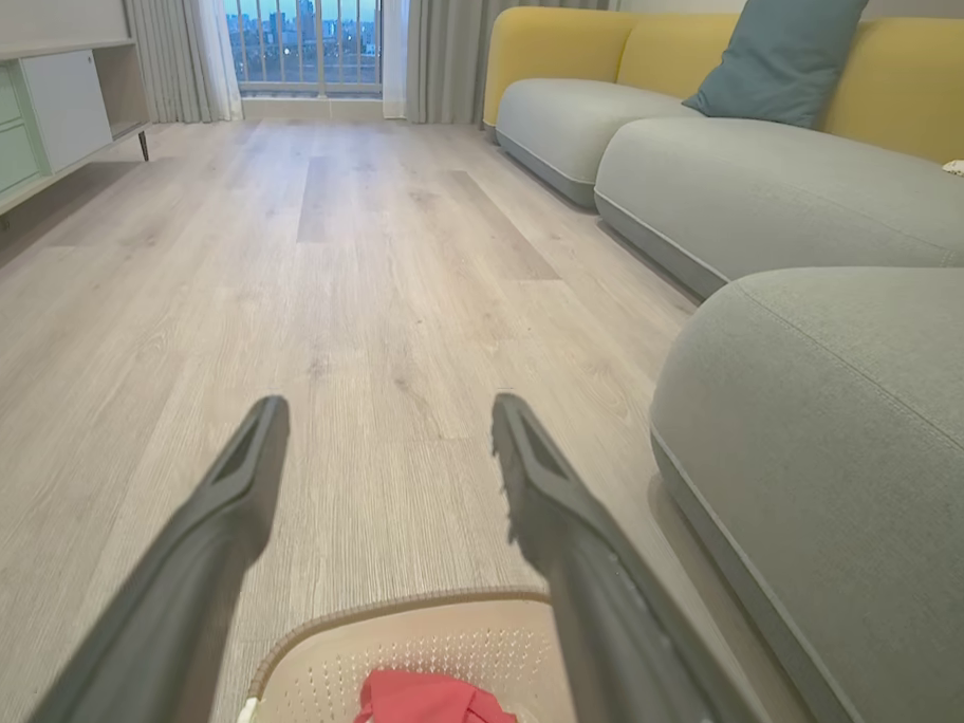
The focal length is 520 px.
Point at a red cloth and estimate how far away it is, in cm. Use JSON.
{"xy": [425, 708], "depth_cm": 43.7}
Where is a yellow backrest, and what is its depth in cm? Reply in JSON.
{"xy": [961, 87], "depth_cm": 112.8}
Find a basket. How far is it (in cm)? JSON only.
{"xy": [473, 636], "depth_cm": 46.7}
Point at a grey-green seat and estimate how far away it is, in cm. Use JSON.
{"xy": [871, 412], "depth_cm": 39.7}
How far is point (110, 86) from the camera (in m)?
2.061
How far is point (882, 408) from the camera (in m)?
0.392
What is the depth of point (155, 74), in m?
3.086
